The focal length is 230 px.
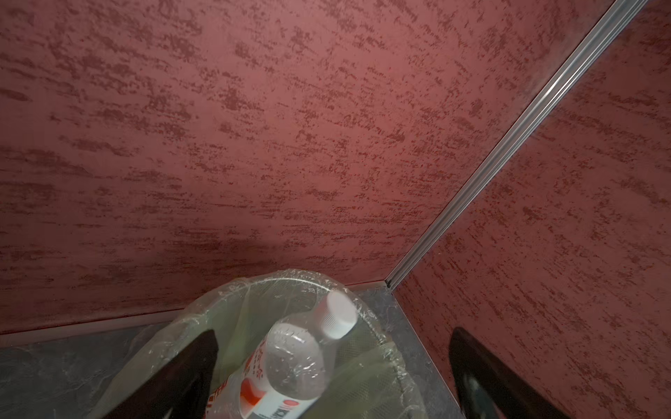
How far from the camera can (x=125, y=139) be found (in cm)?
26.9

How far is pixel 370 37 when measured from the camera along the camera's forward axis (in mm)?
301

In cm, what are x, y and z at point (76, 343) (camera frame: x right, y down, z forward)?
(-42.6, 21.1, 39.1)

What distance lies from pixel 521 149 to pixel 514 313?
379 millimetres

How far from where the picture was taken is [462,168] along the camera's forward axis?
23.84 inches

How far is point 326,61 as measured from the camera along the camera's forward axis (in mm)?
298

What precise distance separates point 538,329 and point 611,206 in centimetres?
28.4

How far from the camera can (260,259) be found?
50.2cm

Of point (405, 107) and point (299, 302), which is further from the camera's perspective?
point (405, 107)

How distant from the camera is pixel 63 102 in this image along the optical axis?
23.0cm

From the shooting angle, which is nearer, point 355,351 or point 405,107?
point 355,351

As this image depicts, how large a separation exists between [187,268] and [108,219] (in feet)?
0.503

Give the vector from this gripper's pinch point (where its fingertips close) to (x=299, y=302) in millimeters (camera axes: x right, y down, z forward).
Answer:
(-46, 73, 237)

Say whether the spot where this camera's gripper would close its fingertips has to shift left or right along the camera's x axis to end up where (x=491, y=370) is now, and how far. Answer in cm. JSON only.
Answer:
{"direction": "right", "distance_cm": 4.9}

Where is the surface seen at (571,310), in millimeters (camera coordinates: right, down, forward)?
(506, 203, 498)

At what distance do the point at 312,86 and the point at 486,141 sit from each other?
1.578 feet

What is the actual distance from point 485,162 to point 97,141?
76.0 cm

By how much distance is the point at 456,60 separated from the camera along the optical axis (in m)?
0.378

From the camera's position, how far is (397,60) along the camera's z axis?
1.100 feet

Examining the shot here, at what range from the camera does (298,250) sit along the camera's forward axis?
1.766 feet

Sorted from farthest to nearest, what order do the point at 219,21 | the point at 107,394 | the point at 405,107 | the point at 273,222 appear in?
the point at 273,222
the point at 405,107
the point at 219,21
the point at 107,394

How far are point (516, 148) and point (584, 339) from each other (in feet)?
1.346

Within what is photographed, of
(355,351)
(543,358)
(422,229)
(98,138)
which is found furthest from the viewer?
(422,229)

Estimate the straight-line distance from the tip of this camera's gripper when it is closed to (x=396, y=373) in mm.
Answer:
251

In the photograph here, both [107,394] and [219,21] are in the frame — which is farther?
[219,21]

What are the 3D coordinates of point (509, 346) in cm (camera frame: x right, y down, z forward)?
(43.8, 32.1, 58.3)

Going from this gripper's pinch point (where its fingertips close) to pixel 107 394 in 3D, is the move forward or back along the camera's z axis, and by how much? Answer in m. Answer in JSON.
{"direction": "forward", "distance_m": 0.080}
